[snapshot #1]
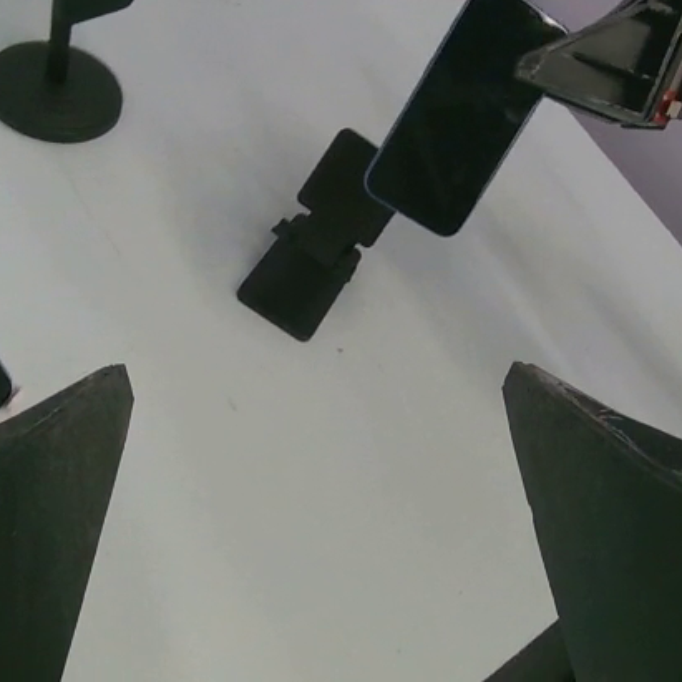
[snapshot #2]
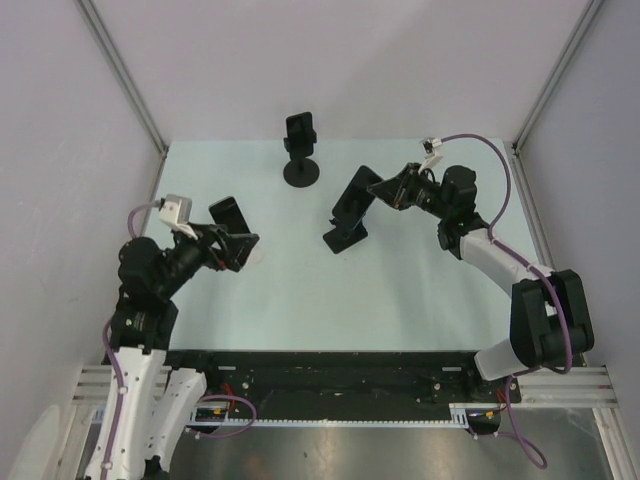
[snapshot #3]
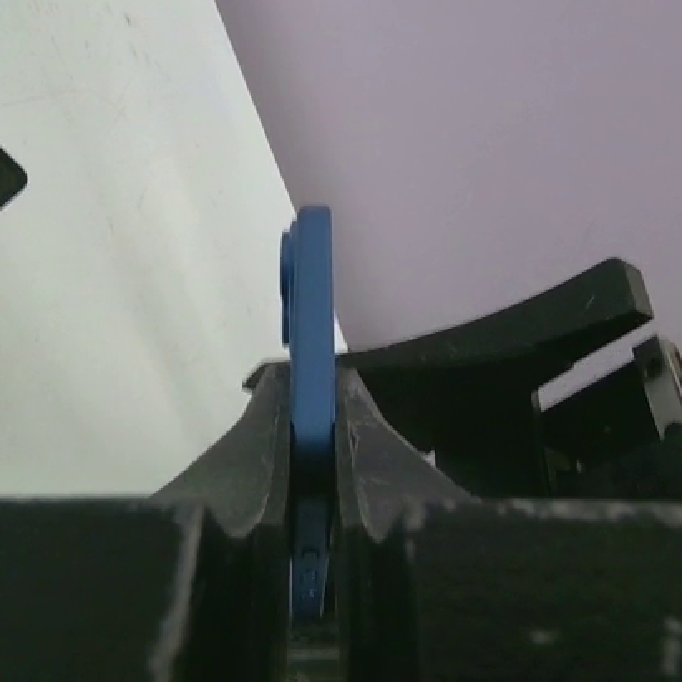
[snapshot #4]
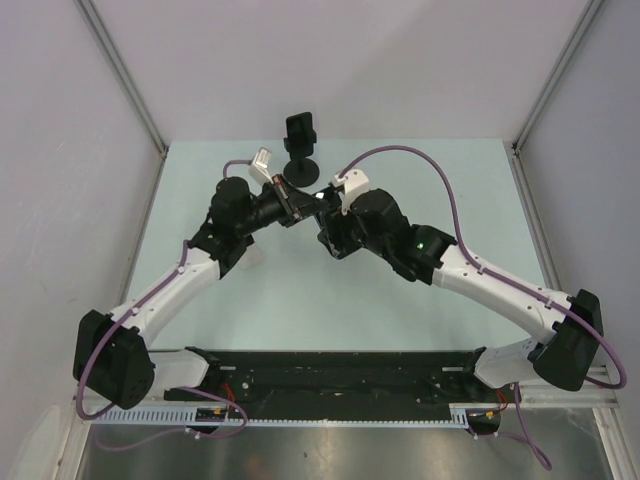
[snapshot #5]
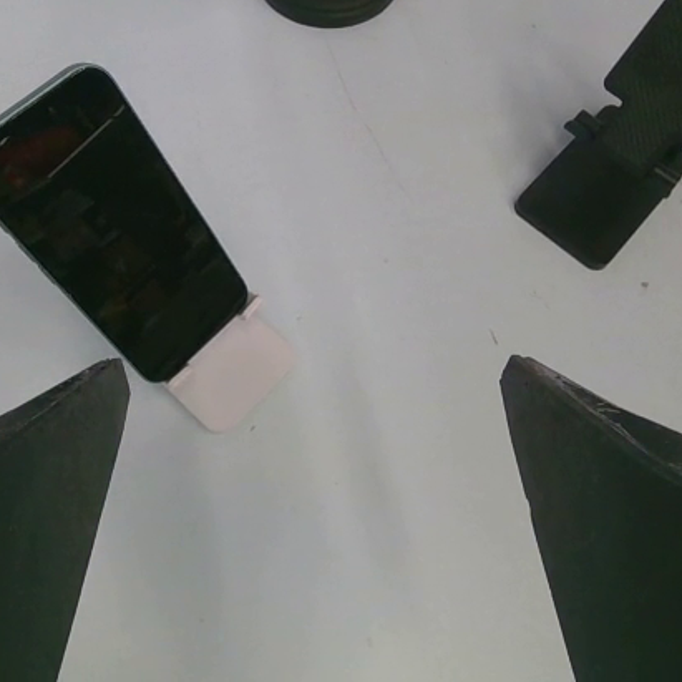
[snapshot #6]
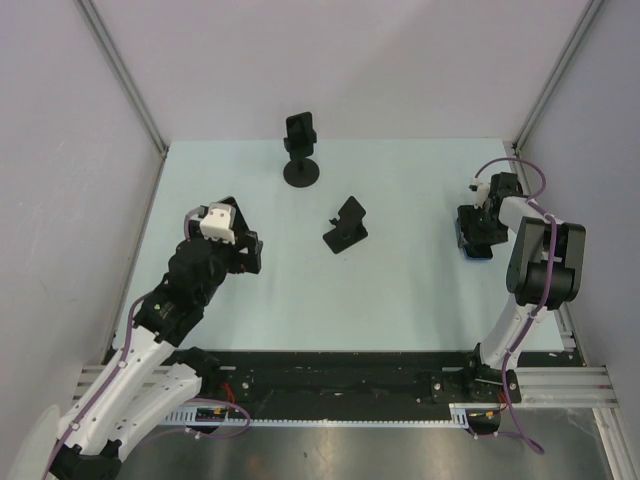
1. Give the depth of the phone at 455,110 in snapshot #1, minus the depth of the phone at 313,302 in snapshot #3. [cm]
28 centimeters
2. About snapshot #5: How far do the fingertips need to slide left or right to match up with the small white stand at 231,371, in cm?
left: 5 centimeters
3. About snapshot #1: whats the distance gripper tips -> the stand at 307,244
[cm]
35 centimeters
